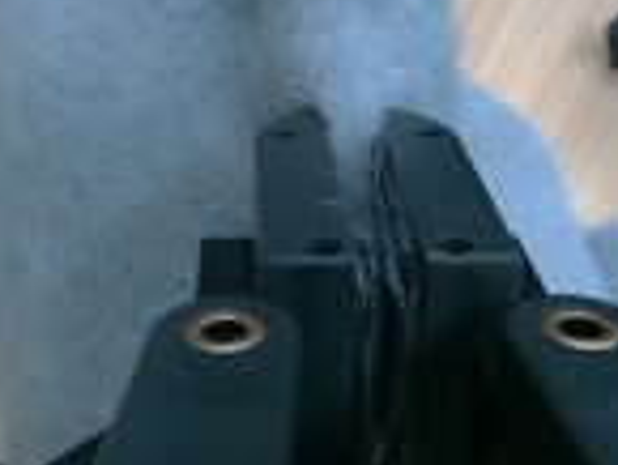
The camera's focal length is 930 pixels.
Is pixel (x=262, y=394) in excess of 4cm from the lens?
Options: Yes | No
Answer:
Yes
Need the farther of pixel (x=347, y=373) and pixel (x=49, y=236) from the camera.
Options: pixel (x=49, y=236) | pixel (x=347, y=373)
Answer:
pixel (x=49, y=236)
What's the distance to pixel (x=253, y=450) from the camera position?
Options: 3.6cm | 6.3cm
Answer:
6.3cm
